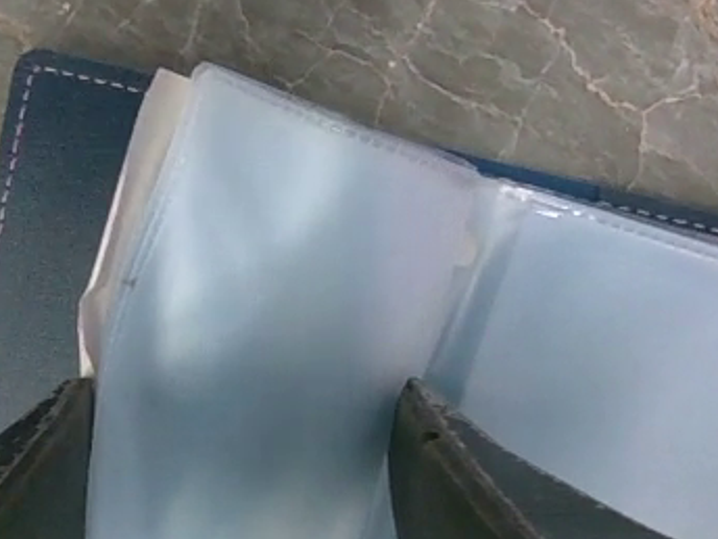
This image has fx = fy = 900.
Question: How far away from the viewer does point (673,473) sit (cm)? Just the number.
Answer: 15.3

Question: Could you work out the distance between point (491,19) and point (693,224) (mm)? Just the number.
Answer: 48

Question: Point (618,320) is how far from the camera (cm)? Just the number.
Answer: 15.3

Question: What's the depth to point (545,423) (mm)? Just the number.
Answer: 153

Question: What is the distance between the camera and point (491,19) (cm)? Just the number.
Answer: 15.6

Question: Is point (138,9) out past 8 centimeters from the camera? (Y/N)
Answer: Y

